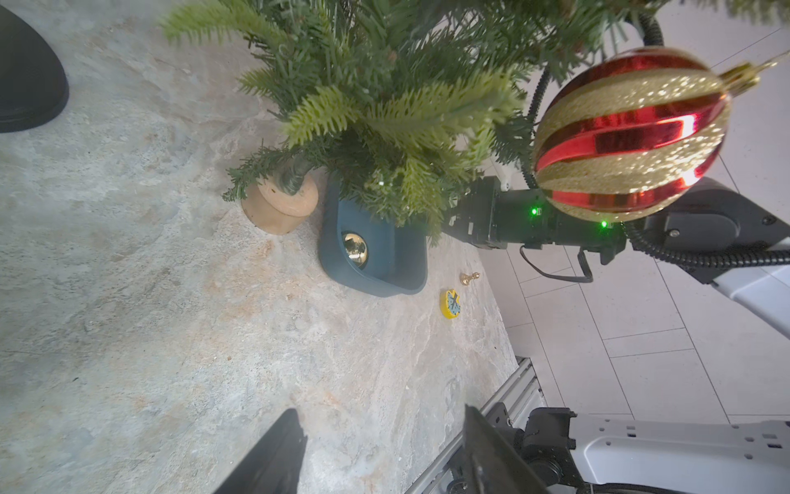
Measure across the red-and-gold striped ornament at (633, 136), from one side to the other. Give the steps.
Real size ≈ 6.9 cm
Edges: (579, 75), (683, 192)
Size in the image = √((683 − 579)² + (192 − 75)²) = 157 px
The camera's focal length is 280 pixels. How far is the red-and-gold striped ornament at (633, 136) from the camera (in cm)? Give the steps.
Distance = focal length × real size ÷ size in the image = 280 × 6.9 ÷ 157 = 12.3 cm
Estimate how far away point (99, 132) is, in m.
0.25
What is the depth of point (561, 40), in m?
0.13
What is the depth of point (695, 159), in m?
0.12
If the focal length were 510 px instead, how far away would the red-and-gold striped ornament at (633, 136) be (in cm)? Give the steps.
Distance = focal length × real size ÷ size in the image = 510 × 6.9 ÷ 157 = 22.4 cm
